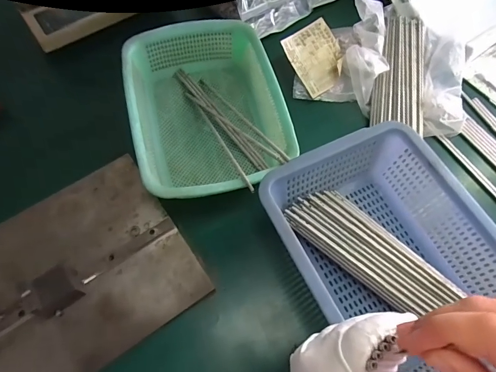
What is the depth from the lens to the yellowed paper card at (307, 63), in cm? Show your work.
Edges: (299, 30), (333, 86)
Real size parallel to the image plane ≈ 11.3 cm
Apparent size = √((333 − 299)² + (86 − 30)²) = 66 px
Focal length ≈ 360 px
Depth = focal length × real size ÷ apparent size = 360 × 11.3 ÷ 66 = 61.6 cm
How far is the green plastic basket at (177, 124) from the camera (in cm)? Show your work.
Edges: (185, 22), (228, 192)
Real size parallel to the image plane ≈ 27.9 cm
Apparent size = √((228 − 185)² + (192 − 22)²) = 175 px
Depth = focal length × real size ÷ apparent size = 360 × 27.9 ÷ 175 = 57.4 cm
